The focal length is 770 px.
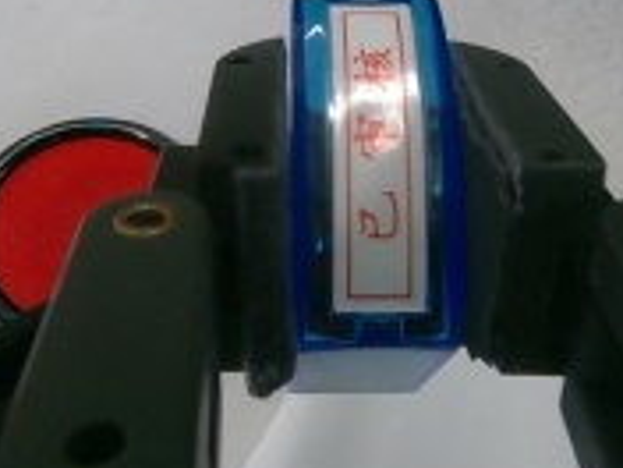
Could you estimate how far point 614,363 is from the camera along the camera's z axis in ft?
0.262

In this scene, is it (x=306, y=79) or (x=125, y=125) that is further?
(x=125, y=125)

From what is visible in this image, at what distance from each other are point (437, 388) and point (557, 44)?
13.8cm

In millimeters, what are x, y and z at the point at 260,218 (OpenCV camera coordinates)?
(-6, -2, 85)

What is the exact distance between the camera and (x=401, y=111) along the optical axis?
9.9cm

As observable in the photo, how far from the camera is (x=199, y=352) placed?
6.3cm

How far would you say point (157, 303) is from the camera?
0.068 metres

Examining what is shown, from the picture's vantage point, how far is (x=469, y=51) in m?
0.114

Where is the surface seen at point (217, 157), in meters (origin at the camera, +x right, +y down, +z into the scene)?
(-0.010, -0.009, 0.085)

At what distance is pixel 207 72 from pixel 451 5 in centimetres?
9.5

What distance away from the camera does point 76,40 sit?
238 millimetres

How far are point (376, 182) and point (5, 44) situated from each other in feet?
0.583

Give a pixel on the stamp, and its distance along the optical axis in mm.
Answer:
(373, 196), 98 mm

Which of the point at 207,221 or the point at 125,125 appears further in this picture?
the point at 125,125

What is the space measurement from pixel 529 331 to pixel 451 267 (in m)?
0.013

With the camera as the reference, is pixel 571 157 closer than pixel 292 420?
Yes

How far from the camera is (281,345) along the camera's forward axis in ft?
0.312

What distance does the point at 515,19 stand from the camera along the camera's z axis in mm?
275
